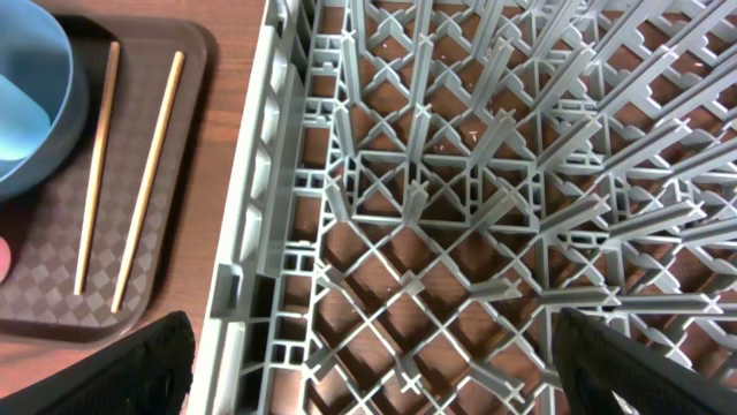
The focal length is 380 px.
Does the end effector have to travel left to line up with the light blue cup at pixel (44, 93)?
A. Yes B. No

A. Yes

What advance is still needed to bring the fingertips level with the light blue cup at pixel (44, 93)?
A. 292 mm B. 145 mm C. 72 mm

A. 292 mm

